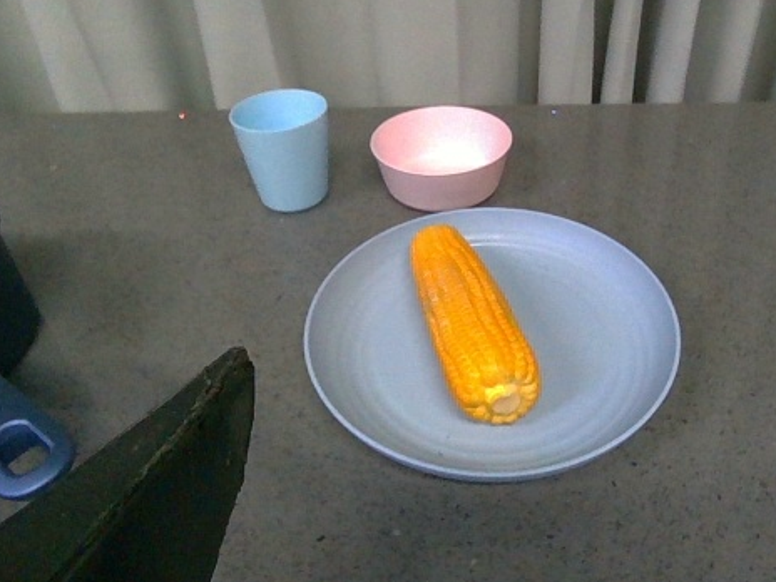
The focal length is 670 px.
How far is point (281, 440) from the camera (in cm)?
36.6
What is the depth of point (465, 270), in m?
0.41
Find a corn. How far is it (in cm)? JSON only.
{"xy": [472, 321], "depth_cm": 37.1}
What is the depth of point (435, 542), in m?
0.32
